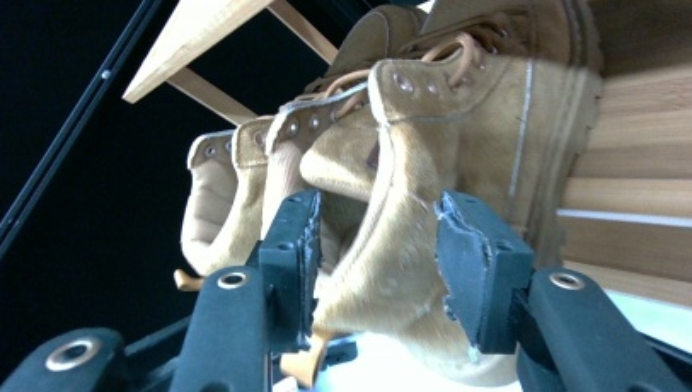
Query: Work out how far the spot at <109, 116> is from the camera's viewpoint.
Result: ~102.0 centimetres.
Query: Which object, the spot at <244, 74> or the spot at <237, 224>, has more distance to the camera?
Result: The spot at <244, 74>.
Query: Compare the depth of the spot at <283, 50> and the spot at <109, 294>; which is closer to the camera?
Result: The spot at <109, 294>.
